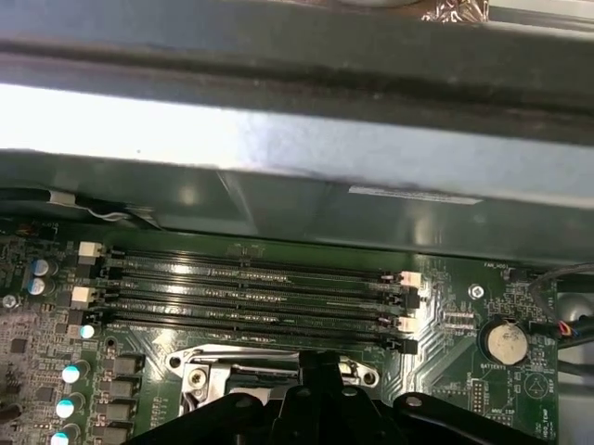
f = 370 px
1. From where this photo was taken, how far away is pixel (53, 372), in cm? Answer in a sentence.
In camera coordinates, pixel (53, 372) has a depth of 17.2cm.
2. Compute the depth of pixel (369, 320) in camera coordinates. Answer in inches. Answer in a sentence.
Along the camera's viewing axis, pixel (369, 320) is 7.1in out.
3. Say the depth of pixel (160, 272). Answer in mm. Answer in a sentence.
Measured from the camera, pixel (160, 272) is 179mm away.
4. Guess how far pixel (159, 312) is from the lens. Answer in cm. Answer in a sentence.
In this image, the depth of pixel (159, 312) is roughly 17.7cm.
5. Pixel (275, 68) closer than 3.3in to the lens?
yes
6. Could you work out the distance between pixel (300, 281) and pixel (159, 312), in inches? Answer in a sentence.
The real-world distance between pixel (300, 281) and pixel (159, 312) is approximately 2.8in.
